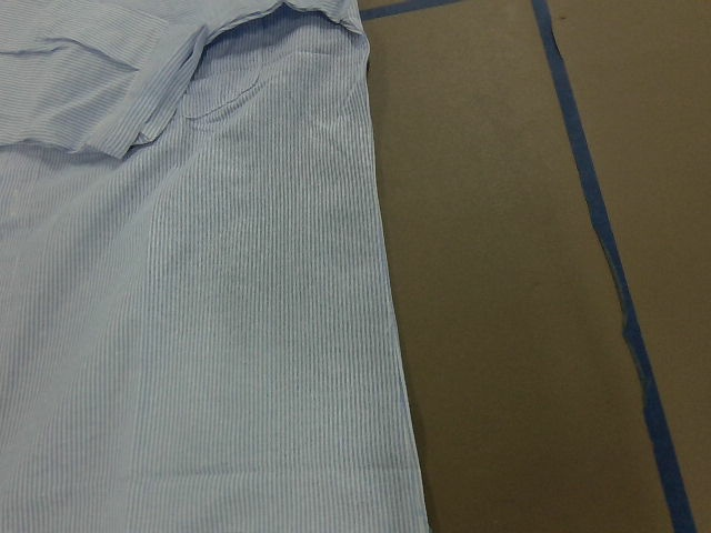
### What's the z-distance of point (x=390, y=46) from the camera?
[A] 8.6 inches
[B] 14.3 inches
B

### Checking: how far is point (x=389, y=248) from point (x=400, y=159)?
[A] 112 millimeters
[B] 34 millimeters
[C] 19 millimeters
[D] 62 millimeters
D

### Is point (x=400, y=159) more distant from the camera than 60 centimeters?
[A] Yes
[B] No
B

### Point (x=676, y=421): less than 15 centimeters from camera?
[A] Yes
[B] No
B

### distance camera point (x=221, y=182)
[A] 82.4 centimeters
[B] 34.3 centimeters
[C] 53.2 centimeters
B

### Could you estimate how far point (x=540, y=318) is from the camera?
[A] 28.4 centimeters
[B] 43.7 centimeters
A

